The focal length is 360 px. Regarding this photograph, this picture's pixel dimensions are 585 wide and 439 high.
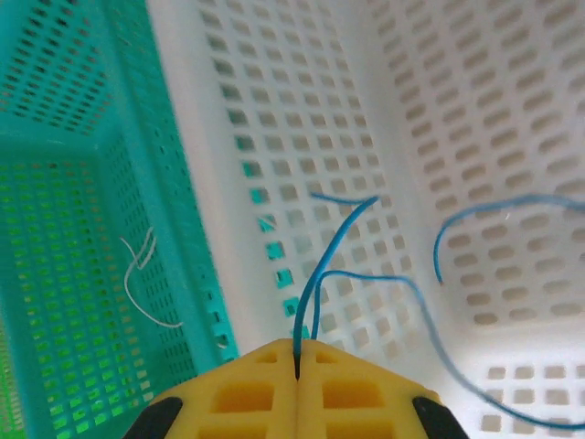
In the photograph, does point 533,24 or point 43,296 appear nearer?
point 533,24

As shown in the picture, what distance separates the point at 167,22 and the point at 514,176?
0.503 ft

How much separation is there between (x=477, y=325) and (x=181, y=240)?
14.4cm

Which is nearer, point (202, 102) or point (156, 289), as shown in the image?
point (202, 102)

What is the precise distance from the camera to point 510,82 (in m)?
0.151

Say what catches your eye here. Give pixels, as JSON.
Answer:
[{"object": "blue wire", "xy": [342, 230]}]

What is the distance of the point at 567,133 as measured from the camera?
5.54 inches

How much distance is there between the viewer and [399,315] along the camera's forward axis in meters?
0.158

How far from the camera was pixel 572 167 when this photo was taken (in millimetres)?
144

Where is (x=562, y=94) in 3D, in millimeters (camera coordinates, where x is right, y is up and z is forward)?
(107, 51, 141)

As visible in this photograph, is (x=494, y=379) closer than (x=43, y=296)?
Yes

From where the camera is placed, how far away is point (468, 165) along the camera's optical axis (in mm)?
164

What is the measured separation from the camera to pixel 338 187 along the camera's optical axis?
5.93 inches

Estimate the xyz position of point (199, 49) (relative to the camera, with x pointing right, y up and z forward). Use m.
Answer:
(-0.034, 0.064, 0.132)

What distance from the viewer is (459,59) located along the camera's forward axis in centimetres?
16.2

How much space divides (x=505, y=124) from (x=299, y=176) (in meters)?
0.093

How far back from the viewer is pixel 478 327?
173 millimetres

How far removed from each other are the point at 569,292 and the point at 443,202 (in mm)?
63
